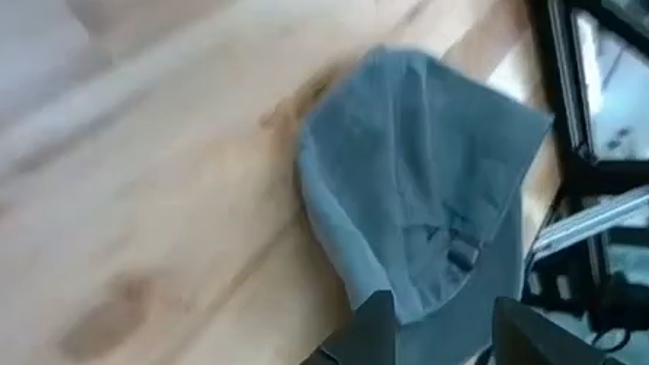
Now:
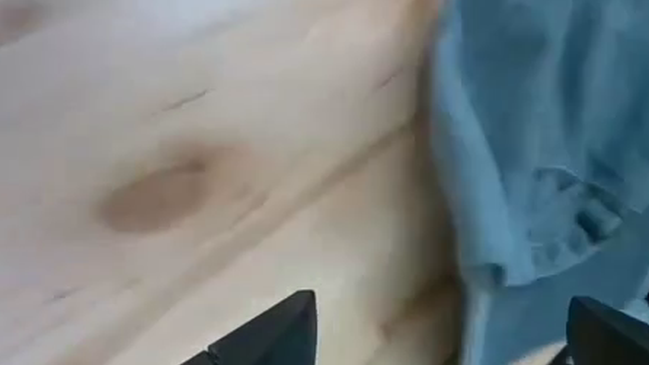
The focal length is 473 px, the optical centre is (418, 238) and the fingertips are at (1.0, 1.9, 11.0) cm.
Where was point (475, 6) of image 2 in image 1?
[323, 124]
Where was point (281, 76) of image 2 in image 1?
[188, 210]
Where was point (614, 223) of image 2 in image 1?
[475, 254]
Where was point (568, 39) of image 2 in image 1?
[399, 128]
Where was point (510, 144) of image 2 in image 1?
[376, 215]
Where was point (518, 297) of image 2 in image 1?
[420, 331]
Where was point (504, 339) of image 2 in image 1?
out of view
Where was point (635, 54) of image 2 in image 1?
[454, 125]
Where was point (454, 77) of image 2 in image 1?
[318, 179]
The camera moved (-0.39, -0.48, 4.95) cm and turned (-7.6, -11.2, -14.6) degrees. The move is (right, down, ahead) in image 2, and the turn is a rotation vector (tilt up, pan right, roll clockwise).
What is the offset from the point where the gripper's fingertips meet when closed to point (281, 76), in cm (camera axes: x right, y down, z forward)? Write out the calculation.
In image 1: (188, 210)
Lens distortion: small
With the camera's turn undone = (188, 210) rotated by (7.6, 11.2, 14.6) degrees = (310, 107)
Disparity in y = 107 - 76 = 31 px
Pixels from centre = 107 - 238 = -131 px
Depth = (focal length · move down - pixels from centre · move ahead) / disparity = (473 · (-0.48) - (-131) · 4.95) / 31 = (-227.04 - (-648.45)) / 31 = 421.41 / 31 = 13.6 cm
Right of the camera = (x - centre x) · depth / focal length = (281 - 418) · 13.6 / 473 = -3.9 cm
Down from the camera = (y - centre y) · depth / focal length = (76 - 238) · 13.6 / 473 = -4.7 cm
Offset = (right, down, depth) - fingertips = (-3.9, -4.7, 13.6) - (1.0, 1.9, 11.0) = (-4.9, -6.6, 2.6) cm
Between the fingers? no
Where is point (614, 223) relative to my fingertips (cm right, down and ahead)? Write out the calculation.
In image 1: (475, 254)
Lens distortion: small
With the camera's turn undone = (475, 254) rotated by (7.6, 11.2, 14.6) degrees = (574, 218)
Disparity in x = 574 - 614 = -40 px
Pixels from centre = 574 - 418 = 156 px
Depth = (focal length · move right - pixels from centre · move ahead) / disparity = (473 · (-0.39) - 156 · 4.95) / (-40) = (-184.47 - 772.2) / (-40) = -956.67 / (-40) = 23.9 cm
Right of the camera = (x - centre x) · depth / focal length = (614 - 418) · 23.9 / 473 = 9.9 cm
Down from the camera = (y - centre y) · depth / focal length = (223 - 238) · 23.9 / 473 = -0.8 cm
Offset = (right, down, depth) - fingertips = (9.9, -0.8, 23.9) - (1.0, 1.9, 11.0) = (8.9, -2.7, 12.9) cm
Between the fingers? no
